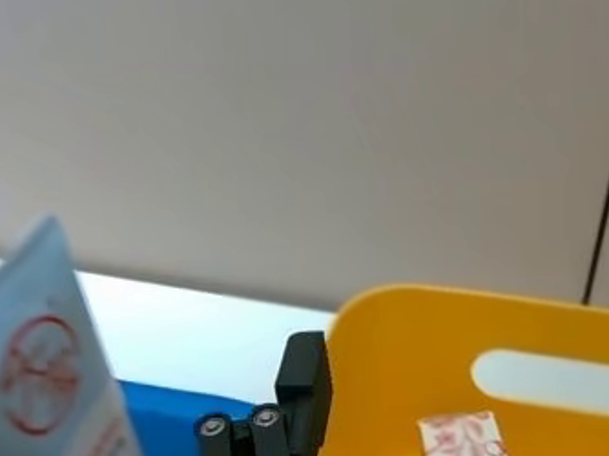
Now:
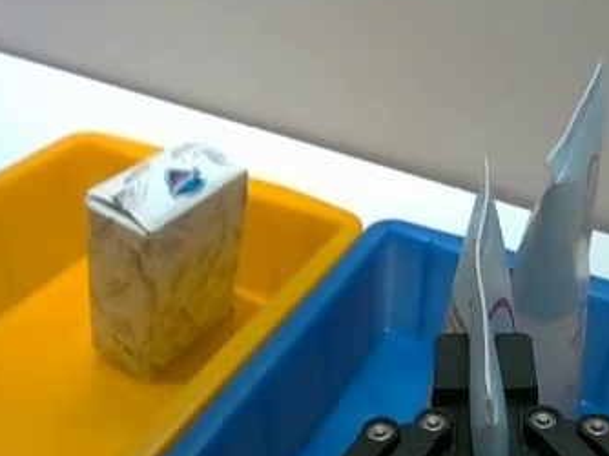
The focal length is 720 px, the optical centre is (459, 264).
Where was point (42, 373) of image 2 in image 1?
out of view
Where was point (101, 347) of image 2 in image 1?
out of view
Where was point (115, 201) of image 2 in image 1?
out of view
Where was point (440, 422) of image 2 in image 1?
on the gripper
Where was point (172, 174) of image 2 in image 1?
out of view
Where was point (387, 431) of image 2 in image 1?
on the gripper
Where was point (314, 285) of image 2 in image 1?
out of view
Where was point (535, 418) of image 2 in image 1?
on the gripper
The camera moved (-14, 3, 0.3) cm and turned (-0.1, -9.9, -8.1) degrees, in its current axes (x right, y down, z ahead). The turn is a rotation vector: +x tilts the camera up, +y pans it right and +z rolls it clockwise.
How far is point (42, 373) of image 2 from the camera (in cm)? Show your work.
In image 1: out of view, so can't triangulate
Estimated depth ≈ 30.2 cm
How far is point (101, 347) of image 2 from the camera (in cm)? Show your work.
In image 1: out of view, so can't triangulate
Estimated depth ≈ 29.9 cm
